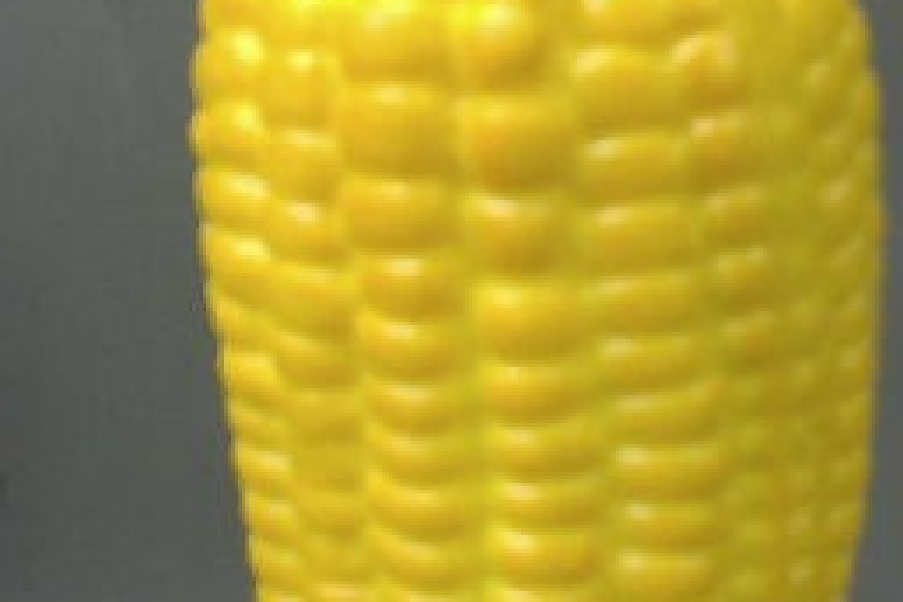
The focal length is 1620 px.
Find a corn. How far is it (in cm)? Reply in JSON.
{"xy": [537, 117], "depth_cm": 9.0}
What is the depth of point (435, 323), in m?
0.10
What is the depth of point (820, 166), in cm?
9.7
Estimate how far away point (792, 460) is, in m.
0.10
